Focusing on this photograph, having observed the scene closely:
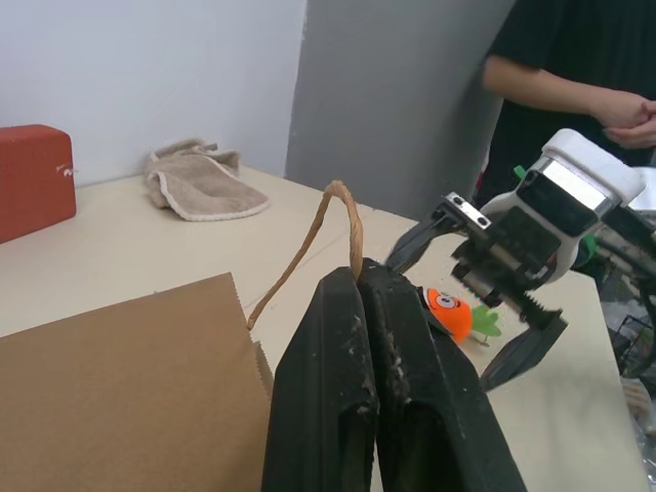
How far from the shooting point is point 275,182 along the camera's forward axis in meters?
0.775

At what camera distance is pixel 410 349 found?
0.205ft

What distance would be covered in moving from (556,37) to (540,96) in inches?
5.21

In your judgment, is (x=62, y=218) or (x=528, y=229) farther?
(x=62, y=218)

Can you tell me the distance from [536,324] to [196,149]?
0.656 m

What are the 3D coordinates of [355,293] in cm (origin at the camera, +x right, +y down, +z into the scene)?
(0.5, 0.8, 7.4)

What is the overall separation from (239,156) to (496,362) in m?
0.654

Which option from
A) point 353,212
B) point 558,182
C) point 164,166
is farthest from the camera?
point 164,166

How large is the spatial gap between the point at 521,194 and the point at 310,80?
863mm

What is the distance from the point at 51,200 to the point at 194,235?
0.174 metres

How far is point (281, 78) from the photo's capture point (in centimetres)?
92.7

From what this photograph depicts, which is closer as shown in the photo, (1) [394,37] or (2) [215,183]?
(2) [215,183]

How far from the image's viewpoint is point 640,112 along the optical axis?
0.801 m

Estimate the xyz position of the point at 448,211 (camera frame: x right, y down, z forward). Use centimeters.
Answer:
(7.2, -2.2, 23.9)

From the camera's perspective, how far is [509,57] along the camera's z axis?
0.852 metres

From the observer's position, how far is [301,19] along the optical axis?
914 mm

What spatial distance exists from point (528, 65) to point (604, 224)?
2.633 ft

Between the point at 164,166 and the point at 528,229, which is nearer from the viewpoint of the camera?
the point at 528,229

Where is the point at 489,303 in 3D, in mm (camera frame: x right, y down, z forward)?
(99, 34, 245)

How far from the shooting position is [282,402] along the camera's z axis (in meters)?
0.061

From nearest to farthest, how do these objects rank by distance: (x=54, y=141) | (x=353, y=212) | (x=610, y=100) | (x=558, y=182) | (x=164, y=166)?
1. (x=353, y=212)
2. (x=558, y=182)
3. (x=54, y=141)
4. (x=164, y=166)
5. (x=610, y=100)

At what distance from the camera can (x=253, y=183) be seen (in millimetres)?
751

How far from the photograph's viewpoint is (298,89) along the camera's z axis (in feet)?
3.241
